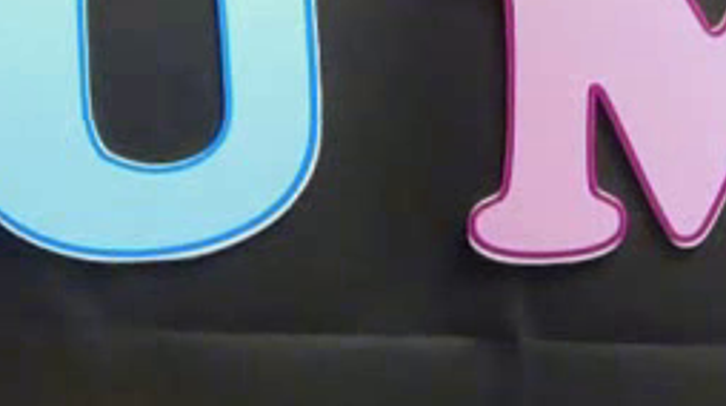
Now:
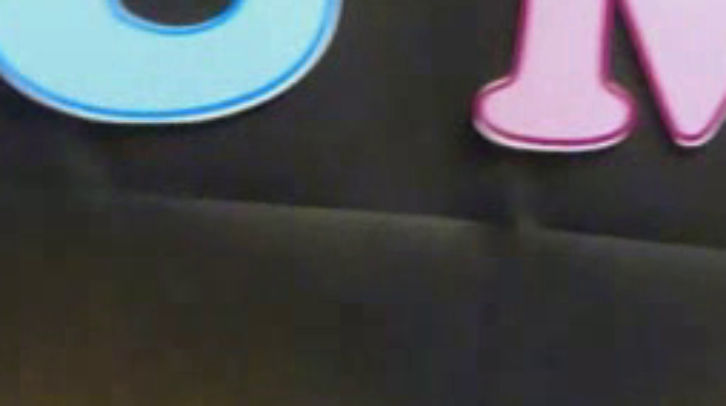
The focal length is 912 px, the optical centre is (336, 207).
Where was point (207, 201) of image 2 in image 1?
[208, 333]
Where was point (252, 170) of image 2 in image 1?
[250, 301]
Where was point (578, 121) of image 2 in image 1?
[572, 231]
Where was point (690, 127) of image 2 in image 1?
[685, 227]
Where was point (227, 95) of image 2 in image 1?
[218, 230]
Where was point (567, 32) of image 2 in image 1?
[554, 142]
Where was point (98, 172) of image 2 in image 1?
[98, 310]
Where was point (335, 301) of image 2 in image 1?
out of view
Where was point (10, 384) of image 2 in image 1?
out of view
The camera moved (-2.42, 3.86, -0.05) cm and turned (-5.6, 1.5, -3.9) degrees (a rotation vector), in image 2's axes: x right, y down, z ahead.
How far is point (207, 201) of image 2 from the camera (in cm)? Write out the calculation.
Match in image 1: (208, 333)
Lens distortion: too large to triangulate
Estimated depth ≈ 71.6 cm
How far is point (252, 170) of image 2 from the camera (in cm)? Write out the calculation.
Match in image 1: (250, 301)
Lens distortion: too large to triangulate
Estimated depth ≈ 70.6 cm
